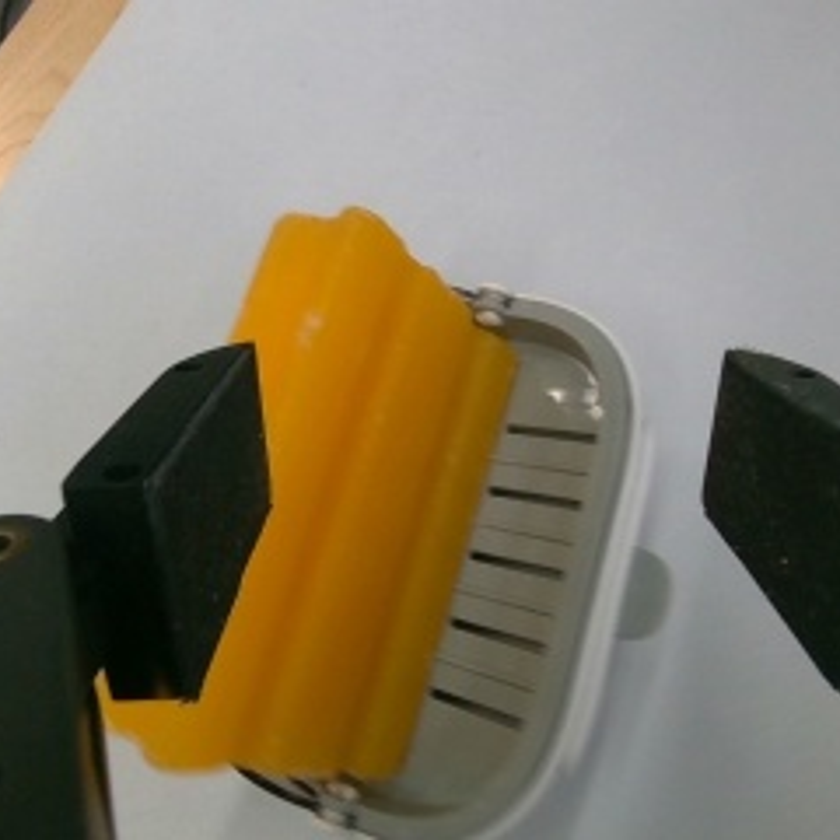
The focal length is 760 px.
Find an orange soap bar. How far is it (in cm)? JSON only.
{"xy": [390, 376], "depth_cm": 17.4}
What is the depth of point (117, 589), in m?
0.077
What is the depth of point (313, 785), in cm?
16.5
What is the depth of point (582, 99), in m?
0.260
